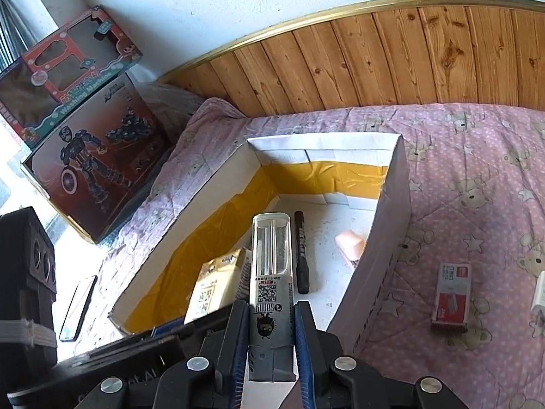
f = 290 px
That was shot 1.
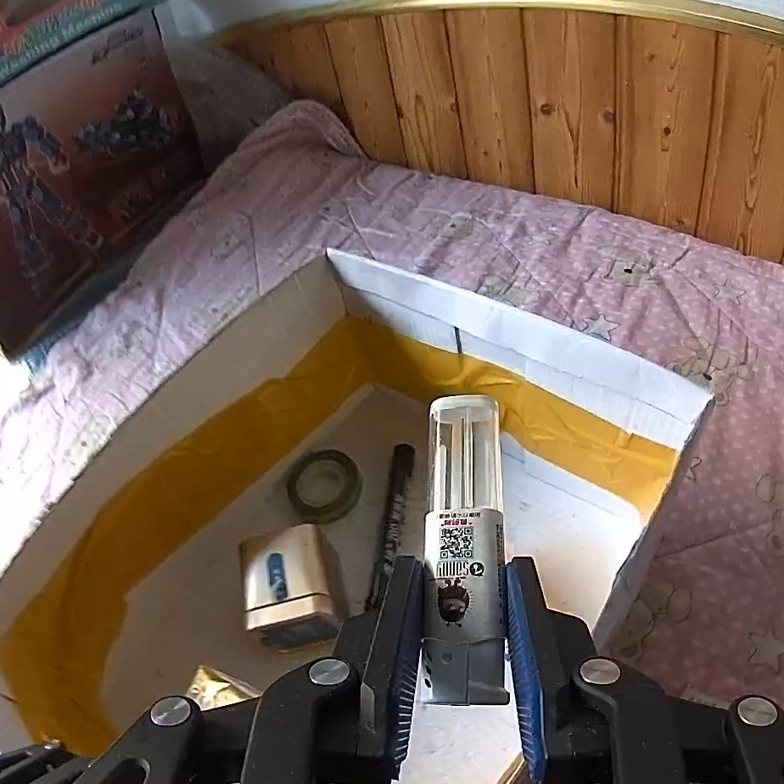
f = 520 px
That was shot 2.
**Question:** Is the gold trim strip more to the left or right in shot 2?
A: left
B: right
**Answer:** B

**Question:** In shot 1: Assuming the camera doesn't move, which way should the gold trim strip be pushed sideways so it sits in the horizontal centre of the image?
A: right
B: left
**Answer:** A

